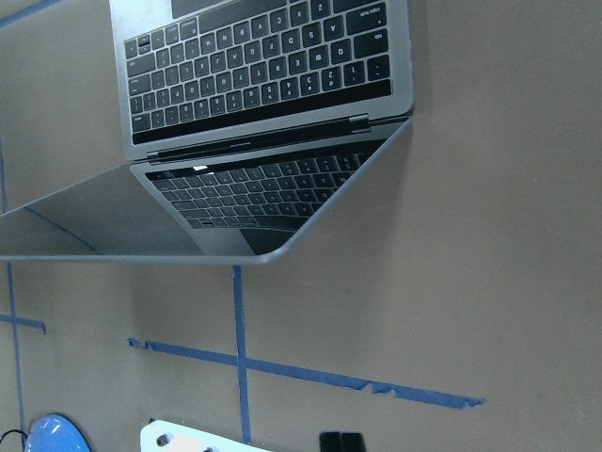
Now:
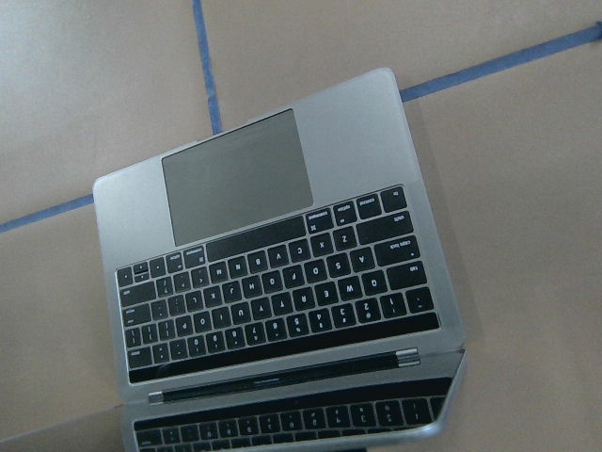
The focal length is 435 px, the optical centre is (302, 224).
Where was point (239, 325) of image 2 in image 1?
[221, 93]
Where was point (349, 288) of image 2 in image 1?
[318, 57]
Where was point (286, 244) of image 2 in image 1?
[268, 14]
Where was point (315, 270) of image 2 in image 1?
[290, 40]
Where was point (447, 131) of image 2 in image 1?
out of view
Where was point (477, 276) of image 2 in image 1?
[438, 47]
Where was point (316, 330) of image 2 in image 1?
[285, 97]
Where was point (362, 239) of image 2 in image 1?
[336, 7]
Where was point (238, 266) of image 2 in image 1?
[224, 37]
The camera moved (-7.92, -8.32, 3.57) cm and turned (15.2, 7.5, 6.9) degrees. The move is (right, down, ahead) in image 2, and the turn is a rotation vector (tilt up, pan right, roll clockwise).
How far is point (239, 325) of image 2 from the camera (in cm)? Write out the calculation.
Same point in image 1: (221, 93)
Lens distortion: small
With the camera's turn undone = (221, 93) rotated by (-15.2, -7.5, -6.9) degrees = (156, 224)
Disparity in y = 224 − 325 = -101 px
Pixels from centre = 224 − 224 = 0 px
Depth = (focal length × move down − pixels from centre × move ahead) / disparity = (435 × (-8.32) − 0 × 3.57) / (-101) = (-3619.2 − 0) / (-101) = -3619.2 / (-101) = 35.8 cm
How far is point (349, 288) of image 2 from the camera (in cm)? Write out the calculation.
Same point in image 1: (318, 57)
Lens distortion: small
With the camera's turn undone = (318, 57) rotated by (-15.2, -7.5, -6.9) degrees = (249, 182)
Disparity in y = 182 − 288 = -106 px
Pixels from centre = 182 − 224 = -42 px
Depth = (focal length × move down − pixels from centre × move ahead) / disparity = (435 × (-8.32) − (-42) × 3.57) / (-106) = (-3619.2 − (-149.94)) / (-106) = -3469.26 / (-106) = 32.7 cm
